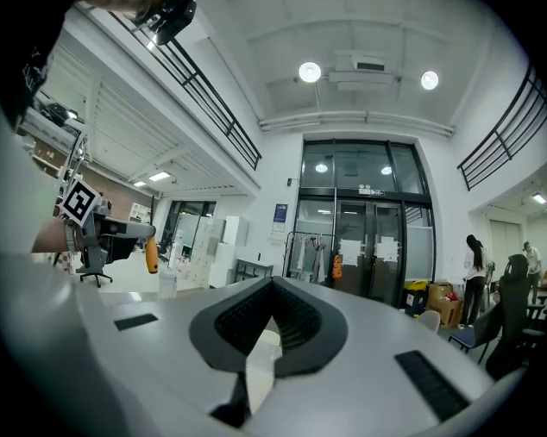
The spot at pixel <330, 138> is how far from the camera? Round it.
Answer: It's about 332 centimetres away.
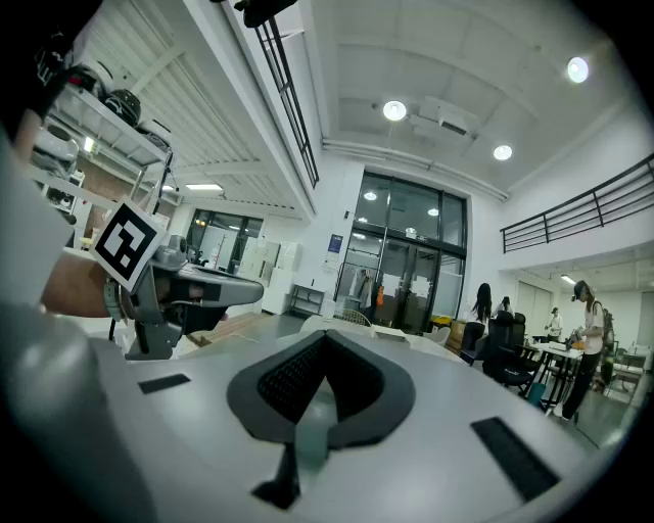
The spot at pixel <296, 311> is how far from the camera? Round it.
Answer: It's about 347 centimetres away.
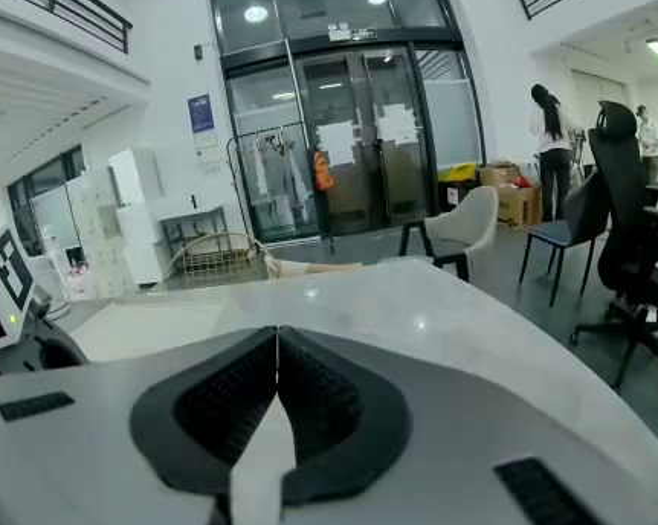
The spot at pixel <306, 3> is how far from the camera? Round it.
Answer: It's about 192 centimetres away.
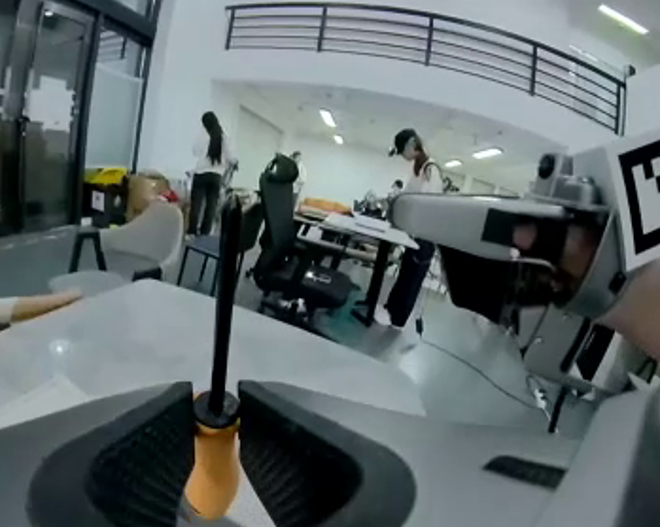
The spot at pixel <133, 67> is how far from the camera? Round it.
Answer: It's about 249 centimetres away.
